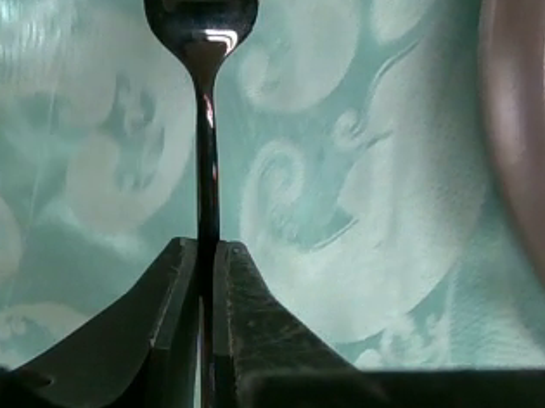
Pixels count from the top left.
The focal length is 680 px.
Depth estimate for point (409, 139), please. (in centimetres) Seen from the camera, point (409, 139) lies at a depth of 20.1cm.
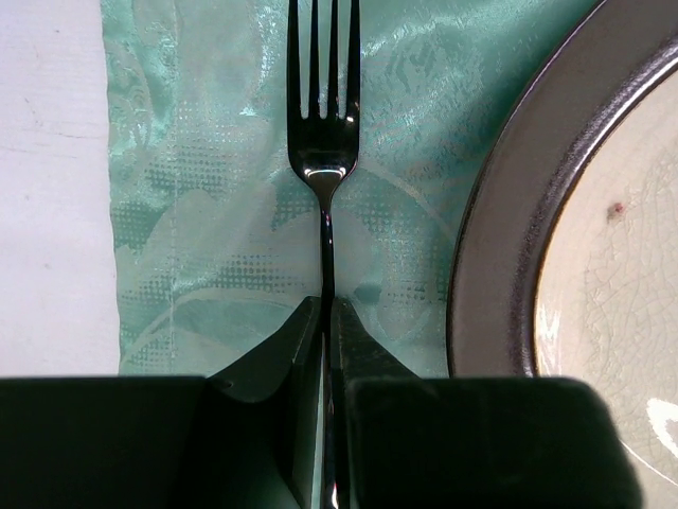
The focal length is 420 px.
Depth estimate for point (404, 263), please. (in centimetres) Seen from the camera, point (404, 263) lies at a depth of 14.0cm.
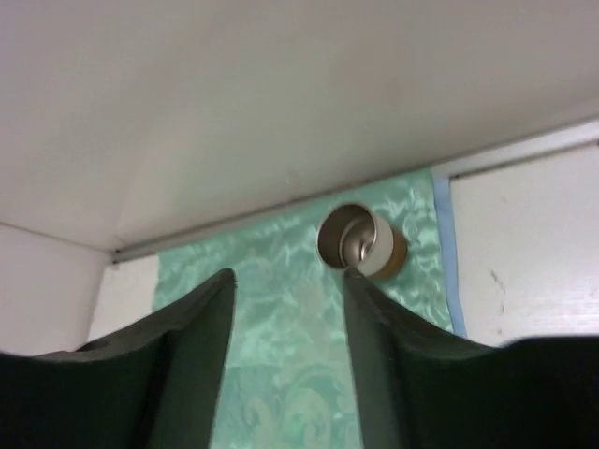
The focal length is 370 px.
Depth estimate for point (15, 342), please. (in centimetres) Seen from the camera, point (15, 342) lies at a depth of 73.3cm.
